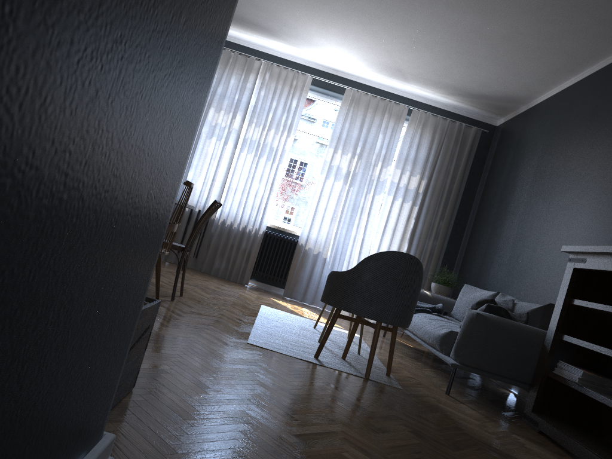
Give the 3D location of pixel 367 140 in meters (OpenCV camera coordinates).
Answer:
(0.78, -1.24, 6.72)

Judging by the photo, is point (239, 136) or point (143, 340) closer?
point (143, 340)

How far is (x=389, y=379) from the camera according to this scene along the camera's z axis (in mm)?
3445

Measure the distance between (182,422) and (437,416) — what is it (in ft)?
5.36

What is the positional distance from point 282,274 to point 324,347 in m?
2.91

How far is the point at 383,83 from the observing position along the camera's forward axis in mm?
6860

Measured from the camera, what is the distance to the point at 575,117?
4.88 meters

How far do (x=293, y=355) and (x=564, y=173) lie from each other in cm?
313

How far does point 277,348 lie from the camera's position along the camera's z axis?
3342 mm

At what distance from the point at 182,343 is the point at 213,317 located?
1013 mm

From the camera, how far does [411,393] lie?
323cm

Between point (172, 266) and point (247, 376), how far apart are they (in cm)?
404

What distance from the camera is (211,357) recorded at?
2.64 meters

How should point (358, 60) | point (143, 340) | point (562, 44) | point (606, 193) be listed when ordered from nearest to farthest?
1. point (143, 340)
2. point (606, 193)
3. point (562, 44)
4. point (358, 60)

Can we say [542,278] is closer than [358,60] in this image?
Yes

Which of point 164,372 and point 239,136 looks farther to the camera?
point 239,136

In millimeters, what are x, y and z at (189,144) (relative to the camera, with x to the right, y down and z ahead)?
(-276, -221, 1257)

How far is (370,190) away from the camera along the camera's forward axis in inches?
263

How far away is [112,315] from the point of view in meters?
1.05

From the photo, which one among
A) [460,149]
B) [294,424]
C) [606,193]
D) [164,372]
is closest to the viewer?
[294,424]

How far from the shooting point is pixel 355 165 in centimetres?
669

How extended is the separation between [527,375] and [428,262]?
334cm

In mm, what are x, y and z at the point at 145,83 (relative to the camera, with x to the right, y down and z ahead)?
(-253, -244, 837)
